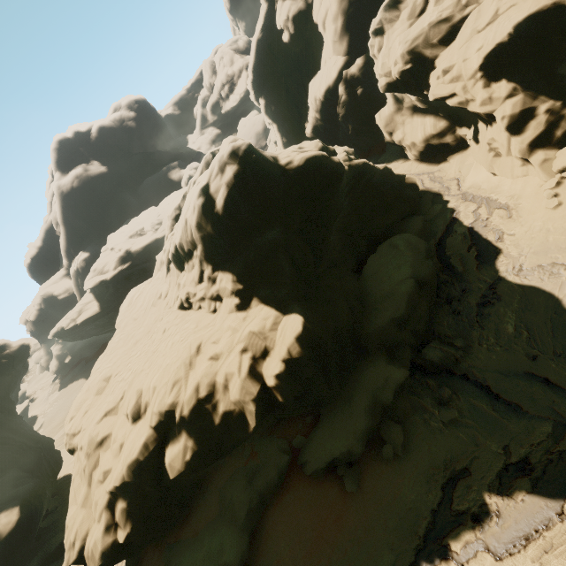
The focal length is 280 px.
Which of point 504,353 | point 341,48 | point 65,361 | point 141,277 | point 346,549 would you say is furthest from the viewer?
point 65,361

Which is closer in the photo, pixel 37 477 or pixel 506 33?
pixel 506 33

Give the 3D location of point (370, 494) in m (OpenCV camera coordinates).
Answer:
(2.98, 7.24, 9.67)

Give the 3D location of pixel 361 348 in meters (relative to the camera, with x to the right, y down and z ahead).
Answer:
(3.59, 2.98, 12.97)

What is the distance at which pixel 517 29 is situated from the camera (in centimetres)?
1263

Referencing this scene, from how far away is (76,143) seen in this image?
7994 cm

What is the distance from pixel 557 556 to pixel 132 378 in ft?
51.9

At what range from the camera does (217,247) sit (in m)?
12.7

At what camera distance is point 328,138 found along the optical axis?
1398 inches

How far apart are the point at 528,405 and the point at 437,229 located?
11179 mm

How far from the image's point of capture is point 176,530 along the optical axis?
12422 millimetres

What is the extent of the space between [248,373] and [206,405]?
80.5 inches

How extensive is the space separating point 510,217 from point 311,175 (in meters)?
10.4

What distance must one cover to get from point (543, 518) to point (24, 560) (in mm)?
36528

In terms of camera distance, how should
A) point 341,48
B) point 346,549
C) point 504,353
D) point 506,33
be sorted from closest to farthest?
1. point 346,549
2. point 504,353
3. point 506,33
4. point 341,48

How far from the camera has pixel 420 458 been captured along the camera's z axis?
31.2 ft

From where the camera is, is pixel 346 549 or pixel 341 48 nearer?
pixel 346 549

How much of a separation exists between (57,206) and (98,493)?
269 feet

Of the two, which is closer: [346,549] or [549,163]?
[346,549]

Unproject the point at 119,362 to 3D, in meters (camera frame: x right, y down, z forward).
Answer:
(-10.22, 4.96, 17.73)

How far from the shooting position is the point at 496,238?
45.6ft

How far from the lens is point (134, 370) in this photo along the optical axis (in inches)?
574

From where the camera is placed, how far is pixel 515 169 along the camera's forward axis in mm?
14531
